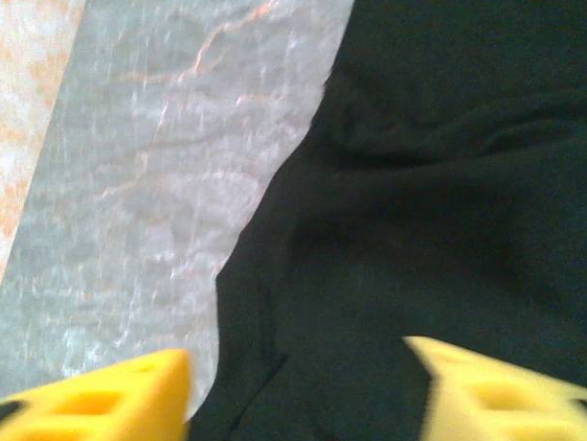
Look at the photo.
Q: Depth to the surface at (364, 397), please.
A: It's about 21.1 centimeters away.
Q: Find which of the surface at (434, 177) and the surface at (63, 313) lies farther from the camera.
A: The more distant is the surface at (63, 313).
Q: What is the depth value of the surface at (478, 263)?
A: Approximately 19.8 centimeters.
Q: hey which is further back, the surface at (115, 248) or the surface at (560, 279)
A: Looks like the surface at (115, 248).
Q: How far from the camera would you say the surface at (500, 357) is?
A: The depth is 18.9 centimeters.
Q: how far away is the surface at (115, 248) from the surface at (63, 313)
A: I get 7.5 centimeters.
